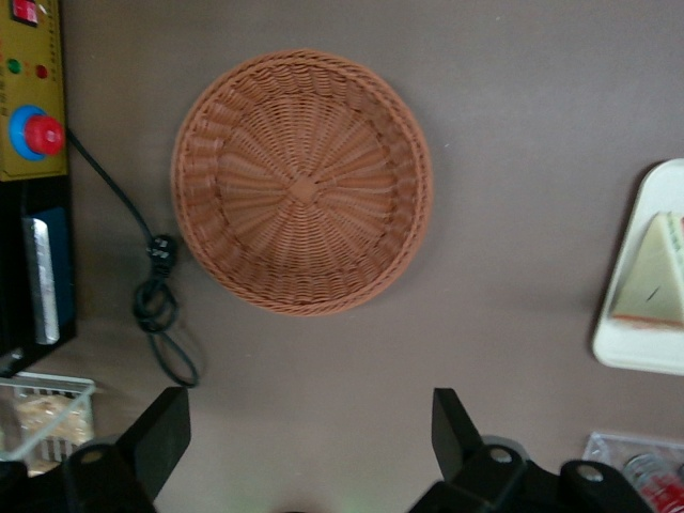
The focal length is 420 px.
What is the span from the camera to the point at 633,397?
566mm

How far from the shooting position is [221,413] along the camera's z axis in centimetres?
62.1

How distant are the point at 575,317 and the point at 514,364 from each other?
0.100 metres

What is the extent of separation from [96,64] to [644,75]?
629 millimetres

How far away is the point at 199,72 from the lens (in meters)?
0.486

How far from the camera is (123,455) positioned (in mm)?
112

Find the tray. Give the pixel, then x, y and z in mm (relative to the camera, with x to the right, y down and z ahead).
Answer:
(641, 358), at (393, 128, 546)

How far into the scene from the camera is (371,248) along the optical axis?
51.3 cm

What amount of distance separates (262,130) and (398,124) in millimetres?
162

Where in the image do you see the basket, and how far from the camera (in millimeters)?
(304, 192), 502 millimeters

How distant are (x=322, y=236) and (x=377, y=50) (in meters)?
0.223

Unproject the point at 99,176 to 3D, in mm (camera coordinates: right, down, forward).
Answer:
(-315, -110, 530)

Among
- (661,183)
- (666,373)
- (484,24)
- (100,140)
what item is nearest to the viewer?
(484,24)

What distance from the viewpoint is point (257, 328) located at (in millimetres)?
576

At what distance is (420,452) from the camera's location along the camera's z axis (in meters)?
0.616

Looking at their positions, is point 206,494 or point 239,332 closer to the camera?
point 239,332

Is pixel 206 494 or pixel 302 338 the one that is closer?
pixel 302 338

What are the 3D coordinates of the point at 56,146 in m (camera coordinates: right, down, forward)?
(-0.332, -0.132, 0.473)

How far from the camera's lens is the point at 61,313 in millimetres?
529
